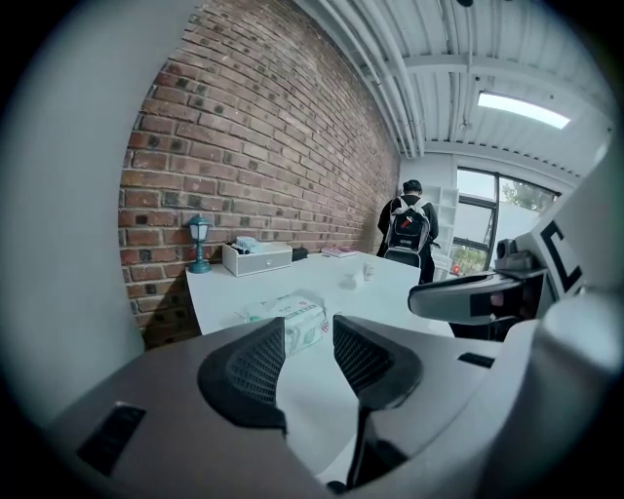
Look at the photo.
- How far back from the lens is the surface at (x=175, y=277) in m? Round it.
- Its depth is about 0.40 meters.
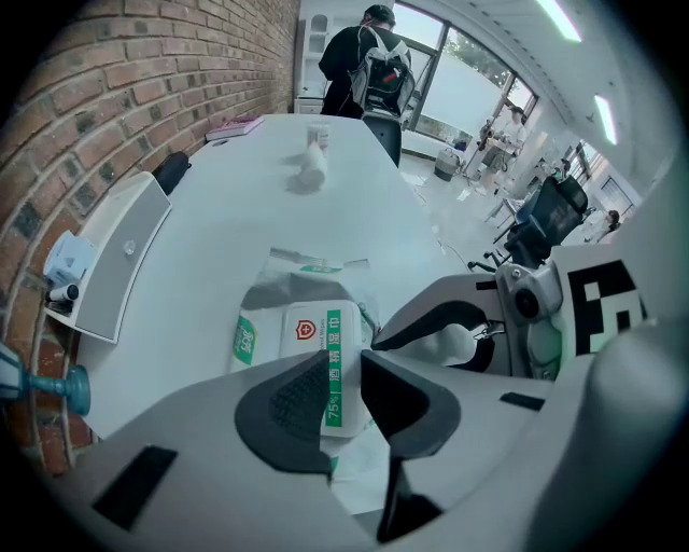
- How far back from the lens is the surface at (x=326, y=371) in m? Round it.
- Its depth is about 0.10 meters.
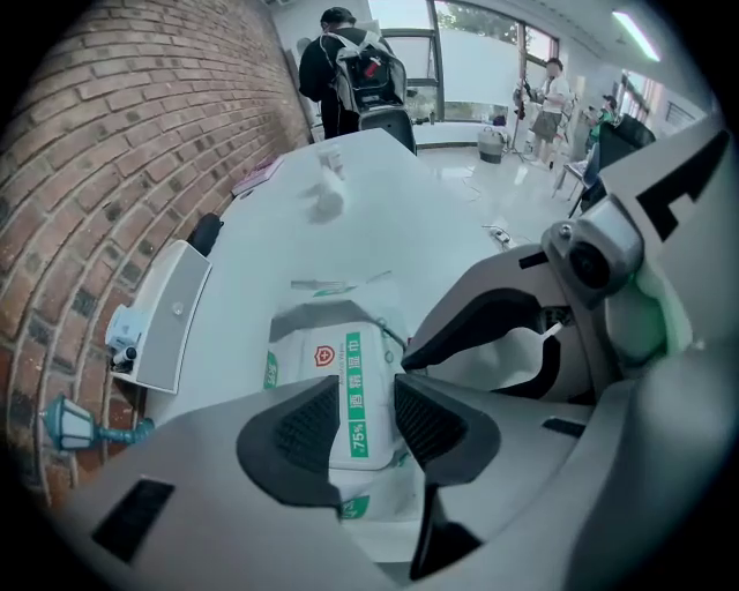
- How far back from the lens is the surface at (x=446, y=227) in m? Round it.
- Its depth is about 0.22 meters.
